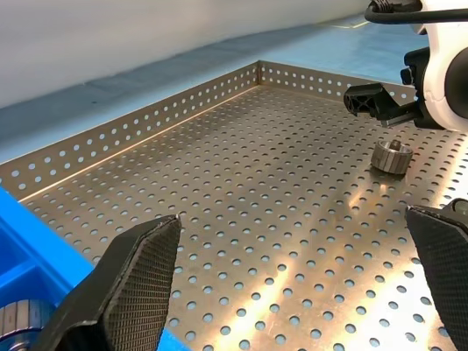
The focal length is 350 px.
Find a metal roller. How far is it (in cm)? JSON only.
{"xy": [393, 155], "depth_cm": 32.0}
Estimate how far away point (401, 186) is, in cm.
31.3
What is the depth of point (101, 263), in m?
0.074
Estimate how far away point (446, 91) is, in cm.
22.6
